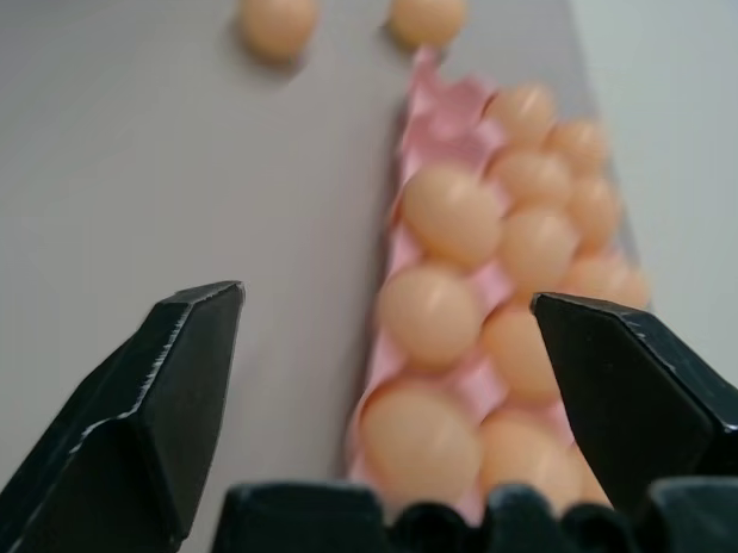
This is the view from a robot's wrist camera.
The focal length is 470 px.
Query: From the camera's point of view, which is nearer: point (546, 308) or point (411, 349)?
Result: Point (546, 308)
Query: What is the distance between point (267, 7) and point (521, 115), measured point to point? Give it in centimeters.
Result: 14.9 cm
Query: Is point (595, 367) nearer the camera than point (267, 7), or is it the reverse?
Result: Point (595, 367)
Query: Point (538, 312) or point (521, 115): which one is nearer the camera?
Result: Point (538, 312)
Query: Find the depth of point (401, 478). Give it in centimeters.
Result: 15.8 cm
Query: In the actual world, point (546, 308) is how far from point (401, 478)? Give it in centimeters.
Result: 8.9 cm
